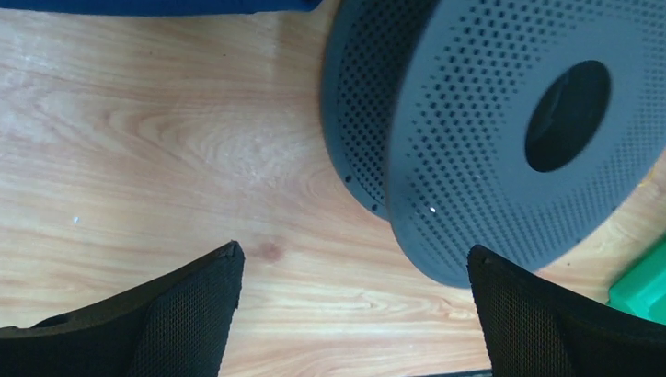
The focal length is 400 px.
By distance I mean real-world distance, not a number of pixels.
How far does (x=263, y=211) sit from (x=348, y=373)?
178mm

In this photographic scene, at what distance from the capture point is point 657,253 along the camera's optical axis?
0.451 m

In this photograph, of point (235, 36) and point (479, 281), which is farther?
point (235, 36)

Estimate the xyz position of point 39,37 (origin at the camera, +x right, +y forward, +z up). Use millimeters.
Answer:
(-103, 145, 53)

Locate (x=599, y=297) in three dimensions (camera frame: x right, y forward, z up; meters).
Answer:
(0.326, 0.460, -0.133)

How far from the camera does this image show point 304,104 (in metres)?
0.197

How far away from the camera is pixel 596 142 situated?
195 mm

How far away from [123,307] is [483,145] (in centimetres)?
13.7

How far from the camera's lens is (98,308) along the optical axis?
87mm

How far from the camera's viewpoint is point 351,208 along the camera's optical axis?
23.9cm

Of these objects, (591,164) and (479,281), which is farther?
(591,164)

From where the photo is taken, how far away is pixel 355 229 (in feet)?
0.813

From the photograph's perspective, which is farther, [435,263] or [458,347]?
[458,347]

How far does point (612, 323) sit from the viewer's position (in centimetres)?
7.1

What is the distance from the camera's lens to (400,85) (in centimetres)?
13.2

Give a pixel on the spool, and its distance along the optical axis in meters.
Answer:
(528, 112), 0.163 meters

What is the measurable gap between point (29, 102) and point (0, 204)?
45 millimetres

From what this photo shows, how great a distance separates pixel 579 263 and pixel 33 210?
1.475 ft
